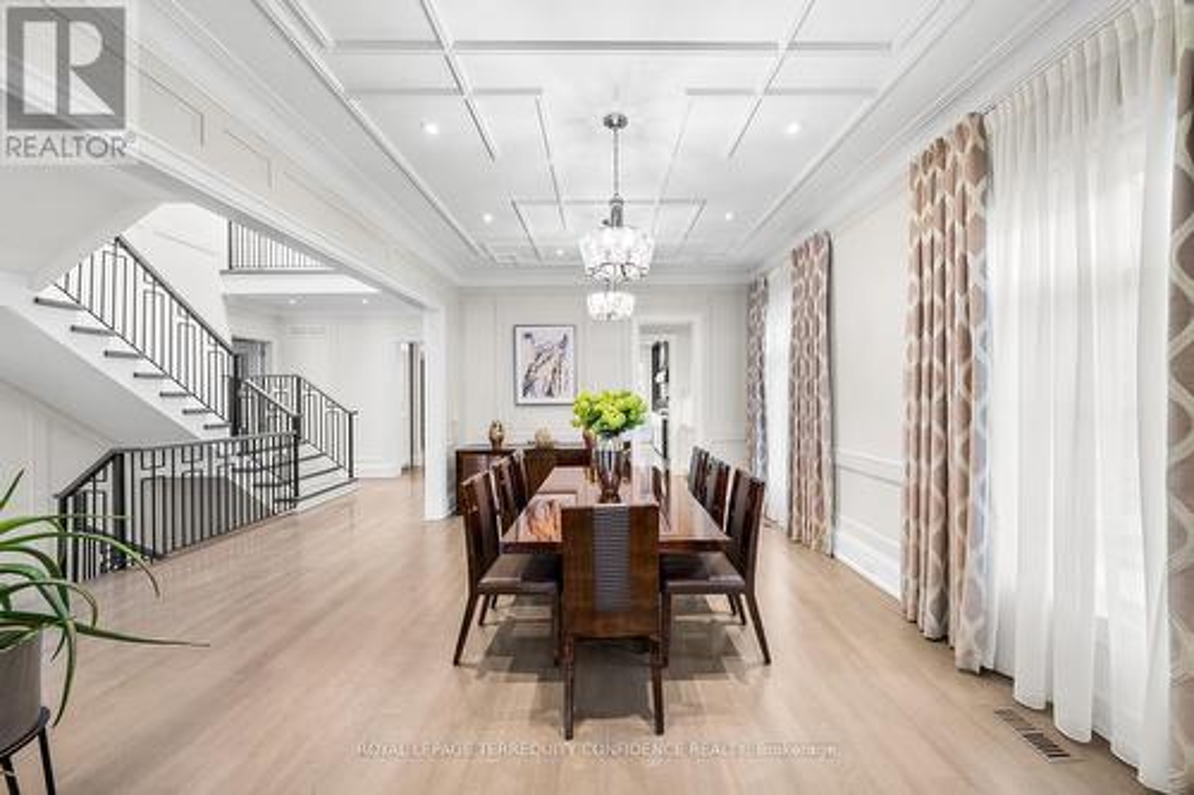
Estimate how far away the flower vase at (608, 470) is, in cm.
326.2
